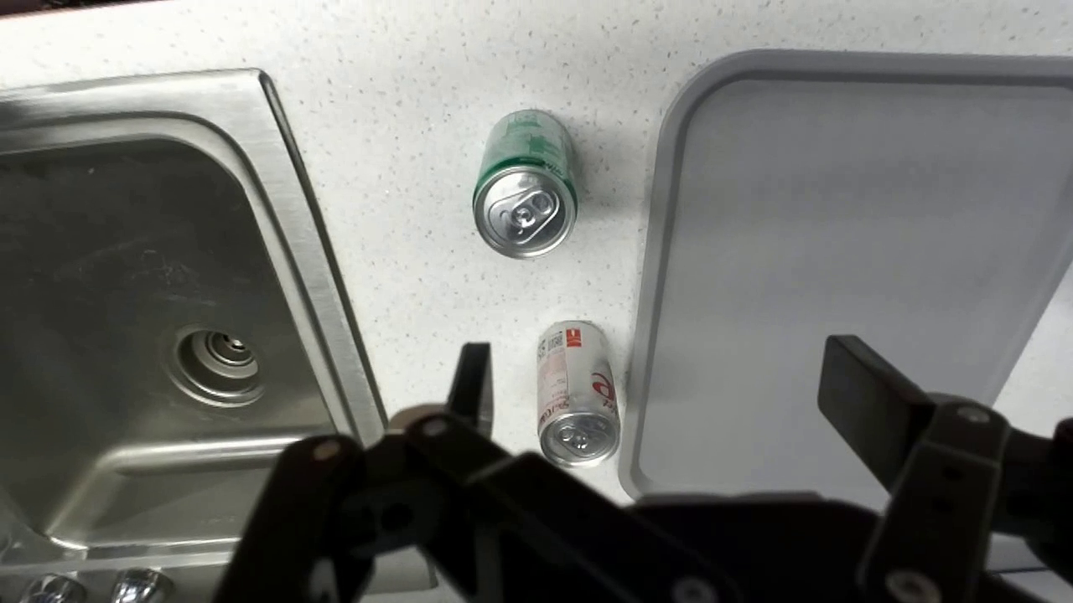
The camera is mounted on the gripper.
<question>Is the silver can located at (579,428) too wide for the jaws at an opening of 3 cm?</question>
<answer>Yes.</answer>
<question>Horizontally in the photo, is the path from the green can located at (523,193) to the grey tray located at (862,195) to the right or to the left?</question>
<answer>Right.</answer>
<question>Would the green can located at (523,193) be too wide to fit between fingers spread 10 cm apart?</question>
<answer>No.</answer>
<question>Toward the silver can located at (579,428) in the image: is the green can located at (523,193) moved up or down?</question>
<answer>Down.</answer>
<question>Which side of the image would the silver can located at (579,428) move toward on its way to the grey tray located at (862,195), the left or the right?</question>
<answer>Right.</answer>
<question>To get the grey tray located at (862,195) to the silver can located at (579,428), which way does it have to go in the frame: down or up?</question>
<answer>Down.</answer>
